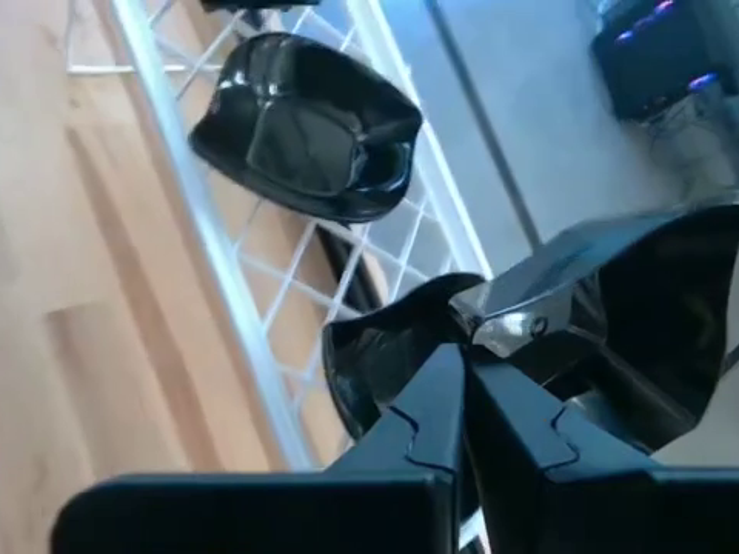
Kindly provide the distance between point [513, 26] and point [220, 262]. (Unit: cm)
The distance is about 259.8 cm.
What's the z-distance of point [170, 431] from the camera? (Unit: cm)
31.2 cm.
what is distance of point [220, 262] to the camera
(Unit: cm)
19.7 cm, roughly.
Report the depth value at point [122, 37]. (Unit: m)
Roughly 0.206 m from the viewpoint.
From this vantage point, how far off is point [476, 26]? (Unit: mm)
Roughly 2203 mm.
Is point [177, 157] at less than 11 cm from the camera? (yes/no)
no
